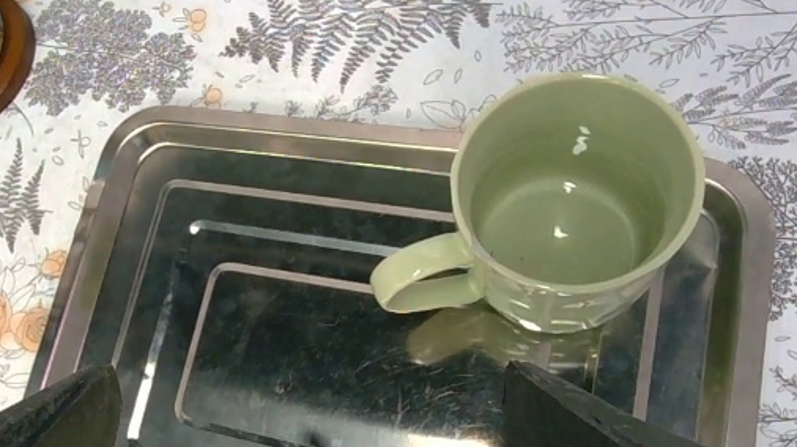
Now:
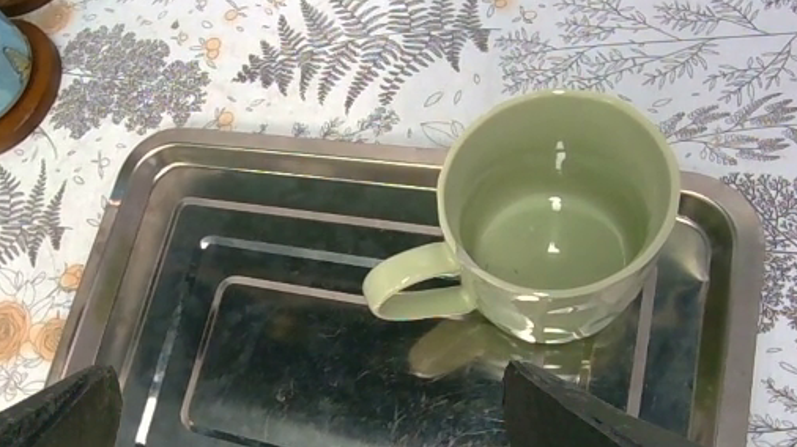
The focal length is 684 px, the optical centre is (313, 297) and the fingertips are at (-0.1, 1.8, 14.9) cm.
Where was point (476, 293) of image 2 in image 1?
[484, 282]
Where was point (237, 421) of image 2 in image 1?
[234, 414]
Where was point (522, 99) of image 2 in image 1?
[535, 81]
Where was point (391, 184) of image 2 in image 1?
[390, 167]
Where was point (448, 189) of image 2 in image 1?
[460, 176]
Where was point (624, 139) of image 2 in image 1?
[645, 126]
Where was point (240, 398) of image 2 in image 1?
[236, 391]
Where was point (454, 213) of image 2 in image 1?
[465, 200]
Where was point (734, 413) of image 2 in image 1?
[744, 404]
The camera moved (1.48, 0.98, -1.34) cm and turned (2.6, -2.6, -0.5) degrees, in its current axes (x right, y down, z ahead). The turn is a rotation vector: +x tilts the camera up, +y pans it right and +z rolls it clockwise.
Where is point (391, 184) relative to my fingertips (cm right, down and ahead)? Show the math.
Match in image 1: (390, 167)
Lens distortion: small
With the camera's turn undone = (390, 167) rotated by (-2.6, 2.6, 0.5) degrees = (422, 199)
Shift in x = 422 - 391 = 31 px
Pixels from centre = 422 - 313 = 109 px
Depth = (focal length * move right - pixels from centre * move ahead) / shift = (684 * 1.48 - 109 * (-1.34)) / 31 = (1012.32 - (-146.06)) / 31 = 1158.38 / 31 = 37.4 cm
Right of the camera = (x - centre x) * depth / focal length = (391 - 313) * 37.4 / 684 = 4.3 cm
Down from the camera = (y - centre y) * depth / focal length = (184 - 297) * 37.4 / 684 = -6.2 cm
Offset = (right, down, depth) - fingertips = (4.3, -6.2, 37.4) - (-0.1, 1.8, 14.9) = (4.4, -8.0, 22.5) cm
Between the fingers? no
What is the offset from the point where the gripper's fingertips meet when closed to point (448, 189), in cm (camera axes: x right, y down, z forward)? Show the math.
Match in image 1: (460, 176)
Lens distortion: small
With the camera's turn undone = (460, 176) rotated by (-2.6, 2.6, 0.5) degrees = (493, 208)
Shift in x = 493 - 448 = 45 px
Pixels from centre = 493 - 313 = 180 px
Depth = (focal length * move right - pixels from centre * move ahead) / shift = (684 * 1.48 - 180 * (-1.34)) / 45 = (1012.32 - (-241.2)) / 45 = 1253.52 / 45 = 27.9 cm
Right of the camera = (x - centre x) * depth / focal length = (448 - 313) * 27.9 / 684 = 5.5 cm
Down from the camera = (y - centre y) * depth / focal length = (189 - 297) * 27.9 / 684 = -4.4 cm
Offset = (right, down, depth) - fingertips = (5.5, -4.4, 27.9) - (-0.1, 1.8, 14.9) = (5.6, -6.2, 13.0) cm
Between the fingers? no
